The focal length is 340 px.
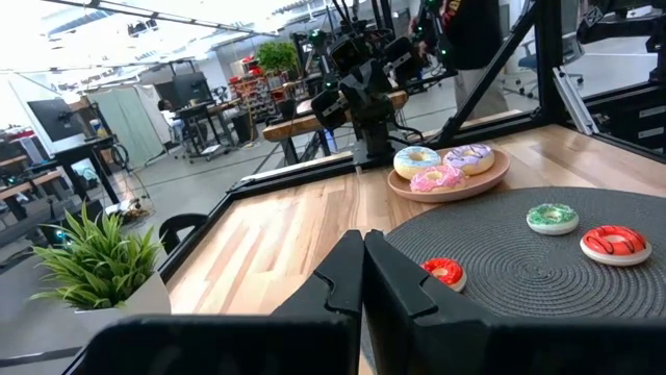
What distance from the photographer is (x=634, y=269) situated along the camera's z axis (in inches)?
11.87

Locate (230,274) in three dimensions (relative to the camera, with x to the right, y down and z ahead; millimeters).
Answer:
(-157, 124, 503)

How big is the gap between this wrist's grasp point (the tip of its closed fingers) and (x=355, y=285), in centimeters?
4.1

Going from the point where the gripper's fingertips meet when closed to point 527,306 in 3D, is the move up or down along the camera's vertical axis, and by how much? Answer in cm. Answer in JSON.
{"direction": "down", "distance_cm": 8.4}

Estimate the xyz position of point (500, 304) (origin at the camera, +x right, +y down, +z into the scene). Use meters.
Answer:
(0.152, 0.104, 0.309)

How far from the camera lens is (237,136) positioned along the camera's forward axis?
4444 millimetres

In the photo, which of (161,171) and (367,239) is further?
(161,171)

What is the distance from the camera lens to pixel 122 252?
0.392m

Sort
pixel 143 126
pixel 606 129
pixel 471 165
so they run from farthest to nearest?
pixel 143 126, pixel 606 129, pixel 471 165

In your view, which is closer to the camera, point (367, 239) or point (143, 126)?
point (367, 239)

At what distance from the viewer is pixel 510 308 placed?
0.302m

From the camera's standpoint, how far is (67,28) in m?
3.743

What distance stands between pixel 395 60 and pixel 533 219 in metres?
0.319

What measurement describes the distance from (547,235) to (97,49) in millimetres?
5032

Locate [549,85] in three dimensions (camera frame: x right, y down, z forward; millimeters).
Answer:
(429, -210, 667)

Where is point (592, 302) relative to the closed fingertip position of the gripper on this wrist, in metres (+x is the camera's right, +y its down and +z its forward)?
(0.208, 0.075, 0.174)

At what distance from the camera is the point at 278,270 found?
18.73 inches

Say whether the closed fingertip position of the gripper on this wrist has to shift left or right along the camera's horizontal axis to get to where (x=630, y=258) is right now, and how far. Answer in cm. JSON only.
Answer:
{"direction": "right", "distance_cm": 25.5}

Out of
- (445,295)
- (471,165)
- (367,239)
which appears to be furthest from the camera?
(471,165)

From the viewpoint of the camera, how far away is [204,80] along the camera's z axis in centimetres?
436.0

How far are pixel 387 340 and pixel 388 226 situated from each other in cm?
43.6

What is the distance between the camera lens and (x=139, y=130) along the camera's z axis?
3980mm

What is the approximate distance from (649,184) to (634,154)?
10.5 centimetres

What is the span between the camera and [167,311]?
42.4 centimetres

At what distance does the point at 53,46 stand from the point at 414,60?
187.44 inches

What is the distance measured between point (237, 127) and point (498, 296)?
4281 mm

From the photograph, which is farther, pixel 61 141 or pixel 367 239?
pixel 61 141
